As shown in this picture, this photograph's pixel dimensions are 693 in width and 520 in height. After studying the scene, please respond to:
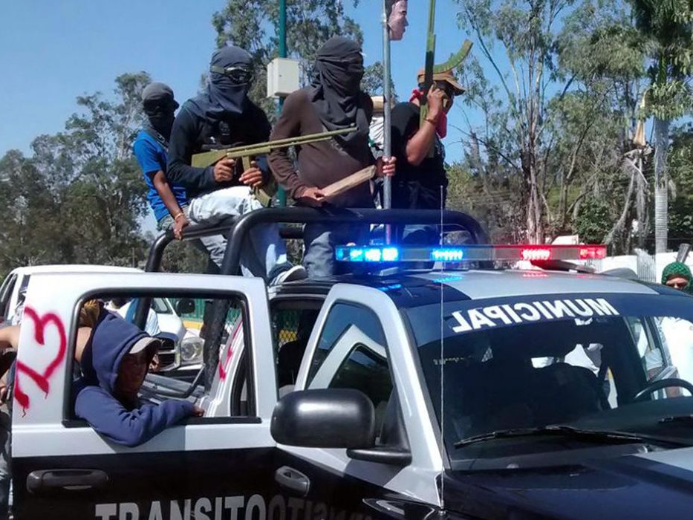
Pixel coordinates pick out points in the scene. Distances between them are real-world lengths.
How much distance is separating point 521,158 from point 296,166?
1389 mm

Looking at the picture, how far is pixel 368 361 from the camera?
2.96m

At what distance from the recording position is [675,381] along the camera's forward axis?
10.3 ft

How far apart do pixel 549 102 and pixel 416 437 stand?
105 inches

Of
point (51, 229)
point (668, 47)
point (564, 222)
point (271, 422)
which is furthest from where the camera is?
point (51, 229)

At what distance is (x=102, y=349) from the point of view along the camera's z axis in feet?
11.4

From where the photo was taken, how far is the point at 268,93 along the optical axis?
646 cm

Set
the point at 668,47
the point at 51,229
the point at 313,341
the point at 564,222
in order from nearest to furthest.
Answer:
the point at 313,341
the point at 564,222
the point at 668,47
the point at 51,229

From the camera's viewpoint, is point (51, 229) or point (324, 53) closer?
point (324, 53)

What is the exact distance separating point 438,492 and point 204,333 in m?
2.24

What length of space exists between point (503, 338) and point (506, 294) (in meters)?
0.18

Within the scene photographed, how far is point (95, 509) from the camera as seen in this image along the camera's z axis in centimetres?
299

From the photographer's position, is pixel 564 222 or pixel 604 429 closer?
pixel 604 429

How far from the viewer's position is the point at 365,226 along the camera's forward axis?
4784 millimetres

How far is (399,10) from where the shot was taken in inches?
142

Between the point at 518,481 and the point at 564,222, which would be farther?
the point at 564,222

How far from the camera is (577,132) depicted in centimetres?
564

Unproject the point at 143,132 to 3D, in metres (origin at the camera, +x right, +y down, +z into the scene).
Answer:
(-1.29, -0.81, 5.97)

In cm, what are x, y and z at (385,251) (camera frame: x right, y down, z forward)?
(14, -3, 339)

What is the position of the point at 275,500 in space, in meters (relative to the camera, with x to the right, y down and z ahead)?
(-0.23, 0.77, 3.02)

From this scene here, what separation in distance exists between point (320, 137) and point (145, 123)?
2.27 m

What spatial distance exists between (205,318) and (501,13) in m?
2.44

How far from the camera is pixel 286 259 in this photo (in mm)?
4682
